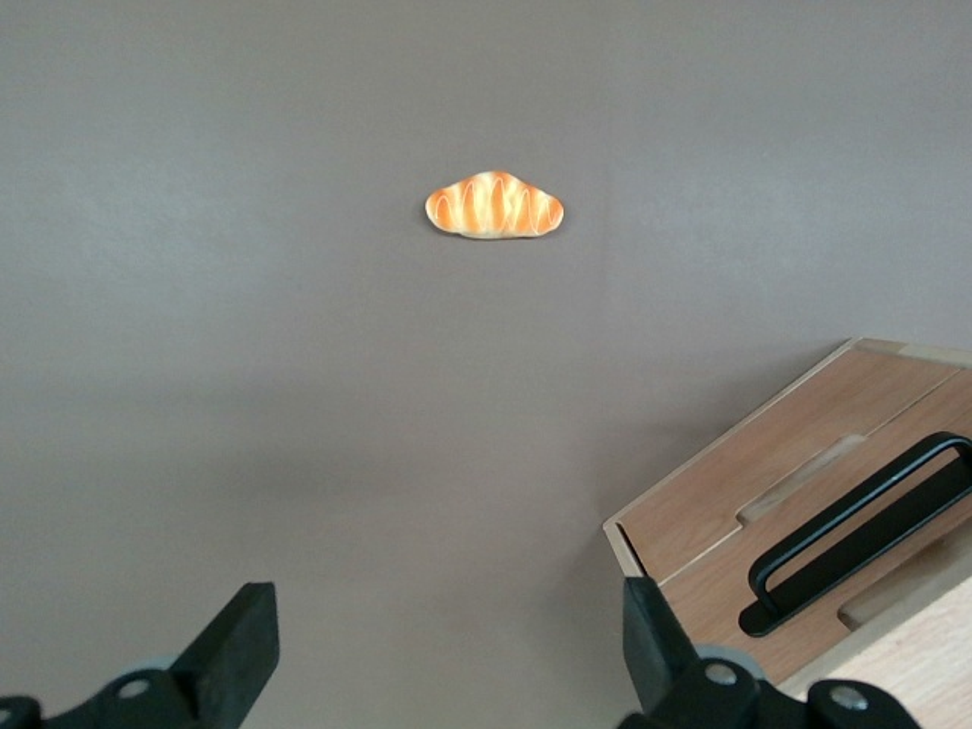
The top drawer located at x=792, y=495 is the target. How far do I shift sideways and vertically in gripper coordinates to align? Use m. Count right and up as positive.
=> (0.251, -0.093)
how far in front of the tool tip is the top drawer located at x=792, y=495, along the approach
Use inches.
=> 11.2
